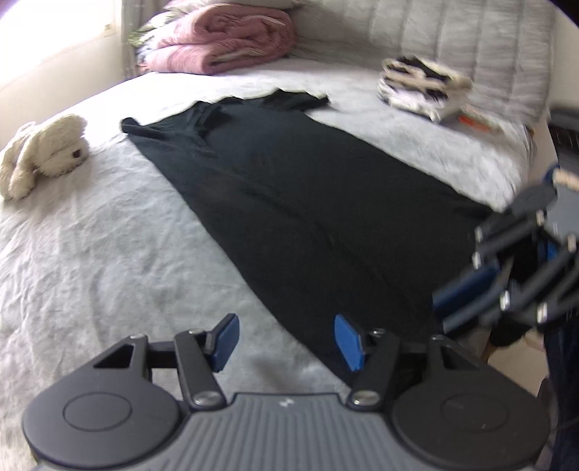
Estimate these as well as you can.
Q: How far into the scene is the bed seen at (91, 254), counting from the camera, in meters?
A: about 0.226 meters
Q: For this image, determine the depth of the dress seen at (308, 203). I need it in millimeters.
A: about 269 millimeters
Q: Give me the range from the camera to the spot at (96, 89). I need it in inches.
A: about 60.3 inches
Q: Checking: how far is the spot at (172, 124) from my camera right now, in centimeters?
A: about 44.0 centimeters
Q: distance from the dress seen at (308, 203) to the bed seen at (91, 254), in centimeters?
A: about 23.1 centimeters
